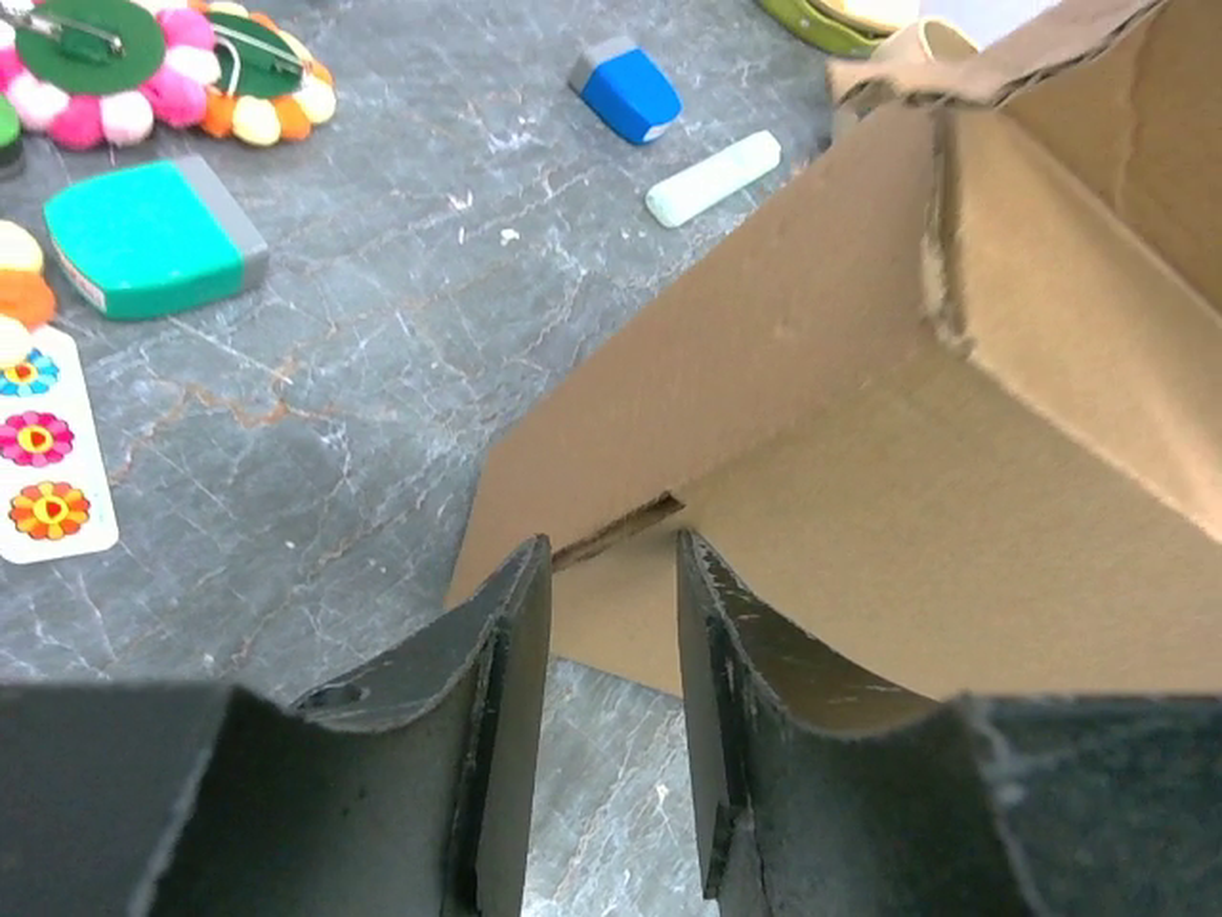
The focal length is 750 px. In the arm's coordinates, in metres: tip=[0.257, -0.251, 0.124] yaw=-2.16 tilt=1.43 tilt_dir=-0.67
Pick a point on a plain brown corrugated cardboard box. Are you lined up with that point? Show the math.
Plain brown corrugated cardboard box: at (927, 396)
Going straight down, the gripper lands at: (613, 554)
Error right in the picture: about 0.011 m
Error up in the picture: about -0.001 m
Picture right, in the arm's axes = (cos(yaw), sin(yaw)) = (cos(-2.16), sin(-2.16)) = (-0.556, -0.831)
Picture up, in the arm's axes = (-sin(yaw), cos(yaw)) = (0.831, -0.556)
Move = error right * picture right + error up * picture up = 0.011 * (-0.556, -0.831) + (-0.001) * (0.831, -0.556) = (-0.007, -0.009) m
Goal = tip + move = (0.257, -0.251) + (-0.007, -0.009) = (0.250, -0.260) m
Length of the move = sqrt((-0.007)^2 + (-0.009)^2) = 0.011 m
Lined up (within 0.02 m)? 0.011 < 0.02, so yes
